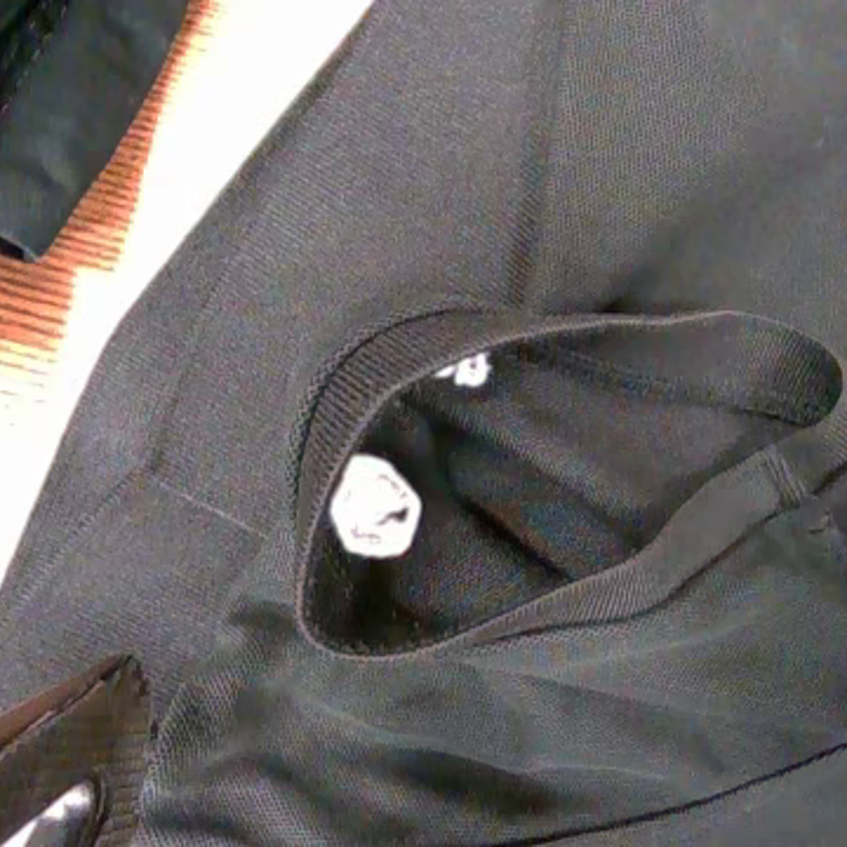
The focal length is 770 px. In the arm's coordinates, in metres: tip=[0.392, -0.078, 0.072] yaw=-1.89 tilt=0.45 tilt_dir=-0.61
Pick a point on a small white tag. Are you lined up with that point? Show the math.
Small white tag: at (375, 502)
Where the gripper would land: (479, 590)
Gap right in the image ~ -0.020 m
Gap up in the image ~ 0.018 m
Image right, in the arm's axes = (cos(yaw), sin(yaw)) = (cos(-1.89), sin(-1.89)) = (-0.314, -0.949)
Image up, in the arm's axes = (-sin(yaw), cos(yaw)) = (0.949, -0.314)
Move = gap right * image right + gap up * image up = -0.020 * (-0.314, -0.949) + 0.018 * (0.949, -0.314) = (0.023, 0.013) m
Goal = tip + move = (0.392, -0.078) + (0.023, 0.013) = (0.415, -0.065) m
Length of the move = sqrt(0.023**2 + 0.013**2) = 0.026 m
Lined up (within 0.02 m)? 0.026 >= 0.02, so no
